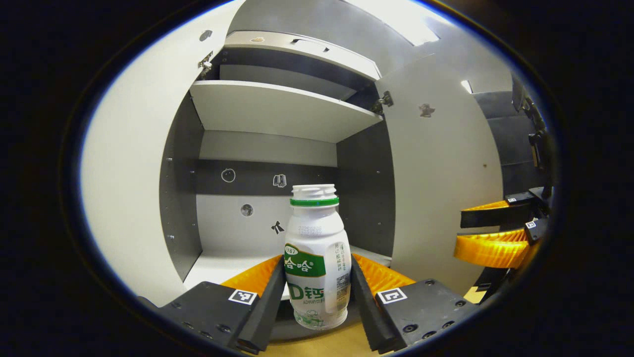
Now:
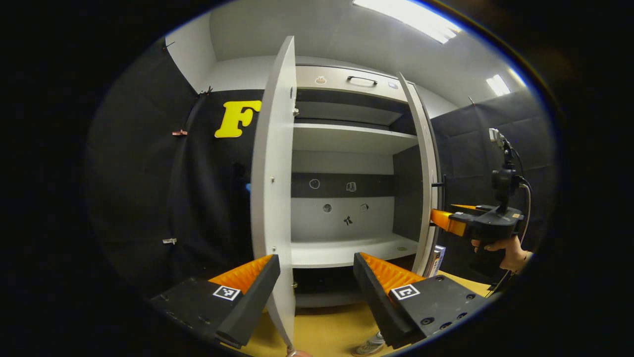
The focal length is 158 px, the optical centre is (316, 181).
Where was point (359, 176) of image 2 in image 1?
[292, 166]
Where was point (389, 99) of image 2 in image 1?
[343, 68]
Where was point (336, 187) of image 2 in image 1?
[258, 180]
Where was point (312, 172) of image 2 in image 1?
[228, 159]
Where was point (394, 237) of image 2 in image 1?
hidden
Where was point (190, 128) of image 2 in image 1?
out of view
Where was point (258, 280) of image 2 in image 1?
on the gripper
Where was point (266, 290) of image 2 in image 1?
on the gripper
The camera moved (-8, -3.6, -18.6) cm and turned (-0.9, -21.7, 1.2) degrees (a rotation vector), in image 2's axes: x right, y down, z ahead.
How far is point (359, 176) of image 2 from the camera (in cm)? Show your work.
In image 1: (292, 166)
Lens distortion: small
With the camera's turn undone = (292, 166) rotated by (0.9, 21.7, -1.2) degrees = (352, 163)
Disparity in y = 163 - 176 = -13 px
Pixels from centre = 163 - 181 = -18 px
Depth = (focal length * move down - pixels from centre * move ahead) / disparity = (158 * (-3.6) - (-18) * (-18.6)) / (-13) = (-568.8 - 334.8) / (-13) = -903.6 / (-13) = 69.5 cm
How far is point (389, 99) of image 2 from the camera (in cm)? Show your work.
In image 1: (343, 68)
Lens distortion: too large to triangulate
Depth: about 47.6 cm
